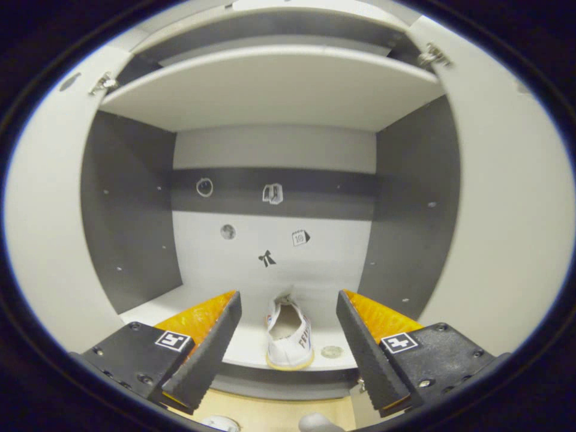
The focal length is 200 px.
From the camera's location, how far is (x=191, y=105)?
0.258 metres

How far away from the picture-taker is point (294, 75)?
0.598 ft

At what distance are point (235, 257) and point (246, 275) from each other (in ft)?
0.200

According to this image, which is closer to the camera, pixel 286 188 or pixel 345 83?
pixel 345 83

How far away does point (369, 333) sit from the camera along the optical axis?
0.260 ft

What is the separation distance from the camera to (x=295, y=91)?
23.2cm

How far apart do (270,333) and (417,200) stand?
0.979 ft

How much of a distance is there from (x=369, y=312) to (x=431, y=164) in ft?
0.734

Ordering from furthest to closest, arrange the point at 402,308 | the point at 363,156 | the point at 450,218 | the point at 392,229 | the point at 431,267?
the point at 363,156
the point at 392,229
the point at 402,308
the point at 431,267
the point at 450,218

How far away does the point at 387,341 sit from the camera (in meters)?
0.063

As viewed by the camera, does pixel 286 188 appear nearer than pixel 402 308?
No

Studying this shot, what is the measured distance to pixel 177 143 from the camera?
0.414 metres

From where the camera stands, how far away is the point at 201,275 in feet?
1.546

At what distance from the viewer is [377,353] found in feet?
0.197

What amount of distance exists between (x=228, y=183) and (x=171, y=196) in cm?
16.5

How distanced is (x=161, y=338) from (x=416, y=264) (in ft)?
0.949

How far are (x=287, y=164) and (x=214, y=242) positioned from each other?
276 mm

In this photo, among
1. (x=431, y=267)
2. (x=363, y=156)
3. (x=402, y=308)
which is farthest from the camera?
(x=363, y=156)

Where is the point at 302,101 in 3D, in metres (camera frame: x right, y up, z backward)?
(0.024, 0.216, -0.266)

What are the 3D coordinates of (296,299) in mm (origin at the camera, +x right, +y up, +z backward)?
(22, -249, -467)

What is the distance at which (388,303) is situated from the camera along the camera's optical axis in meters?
0.270

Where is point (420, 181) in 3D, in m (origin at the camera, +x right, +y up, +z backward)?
(0.190, 0.057, -0.225)

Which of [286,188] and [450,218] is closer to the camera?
[450,218]
